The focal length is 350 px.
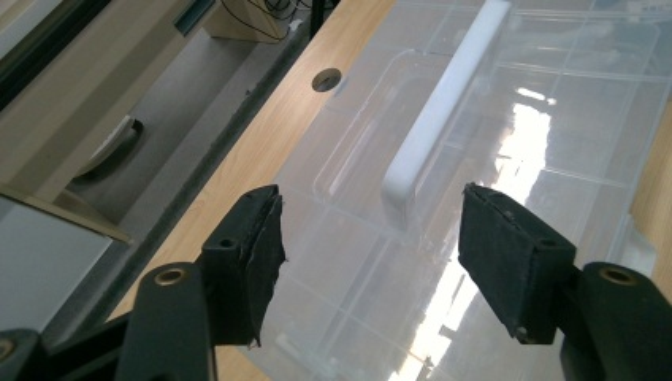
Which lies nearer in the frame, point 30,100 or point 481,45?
point 481,45

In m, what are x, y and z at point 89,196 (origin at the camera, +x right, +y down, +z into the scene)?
(-1.221, 0.029, 1.686)

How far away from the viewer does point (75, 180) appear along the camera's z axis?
70.74 inches

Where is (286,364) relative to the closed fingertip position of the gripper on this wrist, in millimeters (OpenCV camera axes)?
(-60, 168, 231)

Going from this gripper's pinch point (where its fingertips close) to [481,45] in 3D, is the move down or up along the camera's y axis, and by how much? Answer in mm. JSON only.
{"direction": "up", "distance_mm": 77}

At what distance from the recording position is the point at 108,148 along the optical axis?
5.568 feet

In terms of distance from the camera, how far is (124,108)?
1284 mm

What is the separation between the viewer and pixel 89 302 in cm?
130.1

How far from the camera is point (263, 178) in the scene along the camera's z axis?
19.02 inches

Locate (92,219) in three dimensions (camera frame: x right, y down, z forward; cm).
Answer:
(-96.3, 11.7, 134.8)

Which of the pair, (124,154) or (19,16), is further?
(124,154)

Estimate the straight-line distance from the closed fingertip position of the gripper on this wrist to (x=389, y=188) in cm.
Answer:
3.5

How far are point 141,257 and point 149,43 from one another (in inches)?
32.49

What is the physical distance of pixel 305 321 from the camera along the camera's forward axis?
0.354 m

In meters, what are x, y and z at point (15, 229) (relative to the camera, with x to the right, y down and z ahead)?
(-1.041, 0.127, 1.106)

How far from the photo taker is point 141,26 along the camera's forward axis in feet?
4.094

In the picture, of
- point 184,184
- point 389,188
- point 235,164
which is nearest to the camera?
point 389,188

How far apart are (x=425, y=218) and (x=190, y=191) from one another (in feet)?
4.262

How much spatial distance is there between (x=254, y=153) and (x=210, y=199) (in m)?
0.093

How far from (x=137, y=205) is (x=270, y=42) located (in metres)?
1.012

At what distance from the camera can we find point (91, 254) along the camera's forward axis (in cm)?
131.3

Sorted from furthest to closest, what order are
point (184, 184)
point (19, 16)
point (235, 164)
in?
point (184, 184), point (19, 16), point (235, 164)

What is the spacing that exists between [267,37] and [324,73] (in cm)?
134.8

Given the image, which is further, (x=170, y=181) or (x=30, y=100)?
(x=170, y=181)

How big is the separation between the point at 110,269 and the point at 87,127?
1.806 feet

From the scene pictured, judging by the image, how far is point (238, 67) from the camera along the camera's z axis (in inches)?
68.77
